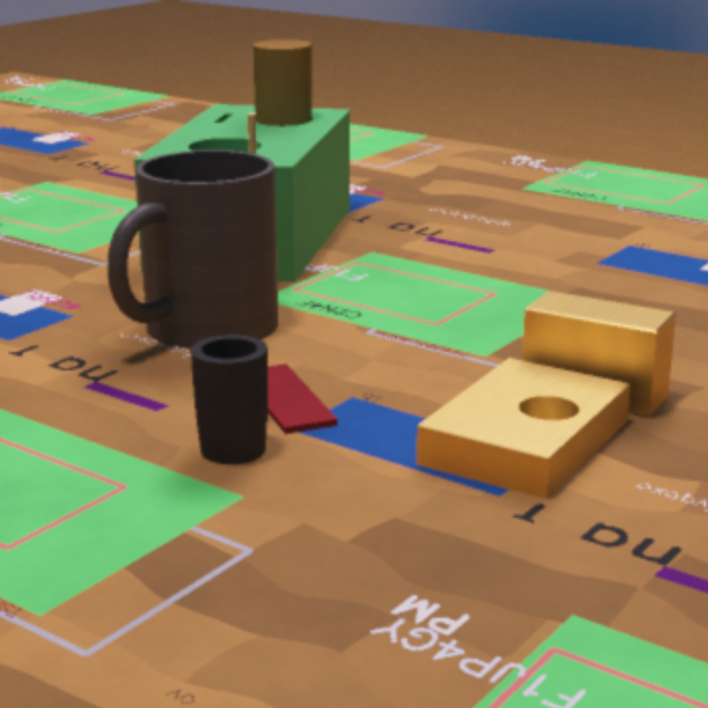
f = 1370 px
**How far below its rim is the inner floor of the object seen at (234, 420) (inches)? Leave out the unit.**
1.8

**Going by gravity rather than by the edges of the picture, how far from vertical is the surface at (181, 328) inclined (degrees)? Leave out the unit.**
0

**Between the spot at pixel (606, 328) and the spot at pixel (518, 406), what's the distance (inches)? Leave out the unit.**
2.4

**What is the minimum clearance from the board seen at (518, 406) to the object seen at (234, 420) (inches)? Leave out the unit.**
2.5

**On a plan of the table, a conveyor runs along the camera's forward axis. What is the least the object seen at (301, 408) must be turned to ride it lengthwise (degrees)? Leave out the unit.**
21

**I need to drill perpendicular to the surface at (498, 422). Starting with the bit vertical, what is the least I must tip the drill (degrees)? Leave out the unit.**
0

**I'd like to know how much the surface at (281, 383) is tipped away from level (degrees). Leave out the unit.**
0

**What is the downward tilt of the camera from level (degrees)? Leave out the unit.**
22

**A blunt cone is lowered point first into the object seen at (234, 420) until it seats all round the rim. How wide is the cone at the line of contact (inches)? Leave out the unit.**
0.9

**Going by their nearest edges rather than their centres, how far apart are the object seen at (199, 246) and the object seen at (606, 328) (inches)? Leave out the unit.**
5.6

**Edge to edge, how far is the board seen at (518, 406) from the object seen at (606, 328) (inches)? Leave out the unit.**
0.2

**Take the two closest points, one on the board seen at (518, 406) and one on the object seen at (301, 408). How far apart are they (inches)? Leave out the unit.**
1.9

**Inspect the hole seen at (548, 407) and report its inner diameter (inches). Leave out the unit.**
1.0

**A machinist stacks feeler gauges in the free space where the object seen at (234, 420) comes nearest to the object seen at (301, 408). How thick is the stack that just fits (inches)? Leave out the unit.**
0.5

